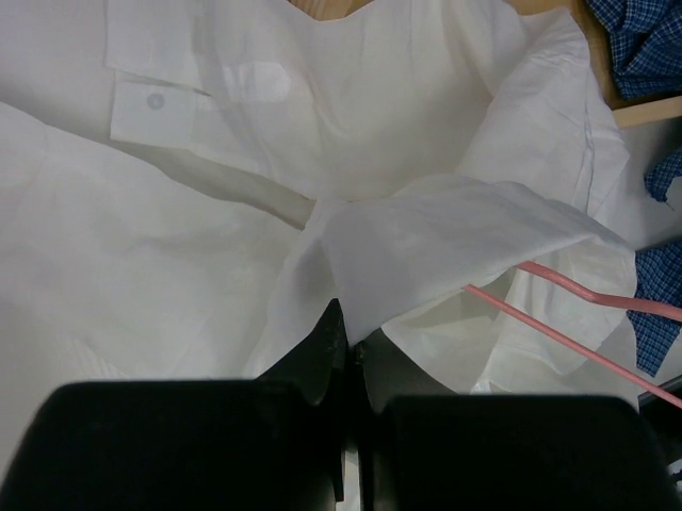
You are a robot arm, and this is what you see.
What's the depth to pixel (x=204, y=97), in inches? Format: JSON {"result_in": 12.5}
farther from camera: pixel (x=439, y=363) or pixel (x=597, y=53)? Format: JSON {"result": "pixel (x=597, y=53)"}
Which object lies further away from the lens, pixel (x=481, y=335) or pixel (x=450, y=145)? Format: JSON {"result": "pixel (x=450, y=145)"}
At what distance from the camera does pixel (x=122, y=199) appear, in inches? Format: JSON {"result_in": 12.2}
